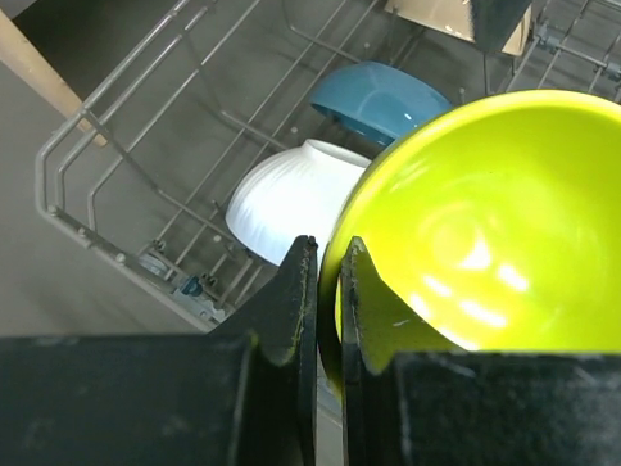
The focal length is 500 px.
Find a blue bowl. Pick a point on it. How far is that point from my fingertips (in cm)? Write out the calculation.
Where the fingertips would meet: at (330, 249), depth ≈ 14.9 cm
Blue bowl: at (379, 100), depth ≈ 32.3 cm
Forward = object depth − fingertip depth = 32.3 − 14.9 = 17.4 cm
Right of the fingertips ≈ 3.2 cm
Down from the fingertips ≈ -7.3 cm
Distance = √(forward² + right² + down²) = √(17.4² + 3.2² + (-7.3)²) = 19.1 cm
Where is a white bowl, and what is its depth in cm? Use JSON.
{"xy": [293, 195], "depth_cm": 29.5}
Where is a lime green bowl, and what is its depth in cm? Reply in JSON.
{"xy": [535, 221], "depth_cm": 17.3}
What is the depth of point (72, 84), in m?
0.495
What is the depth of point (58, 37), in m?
0.517
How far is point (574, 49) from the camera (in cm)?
49.4
